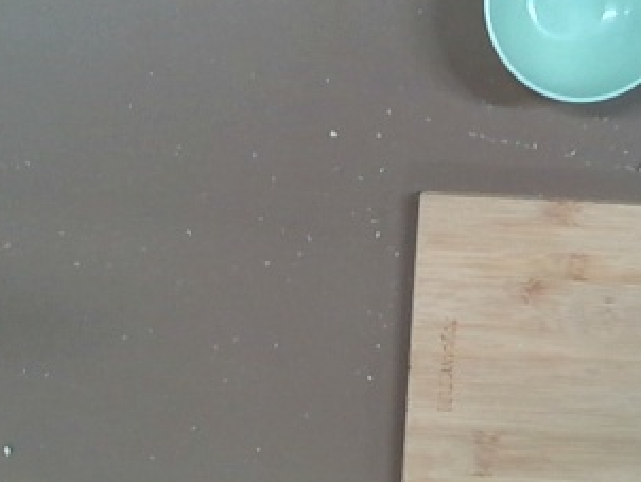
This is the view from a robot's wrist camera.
Is the point at <85, 264> less than 80 centimeters away from where the picture was taken? Answer yes or no.
yes

How far is the point at <308, 366> from where the picture was taken?
59.3 centimeters

What's the camera's distance to the point at <639, 472>?
57.3 centimeters

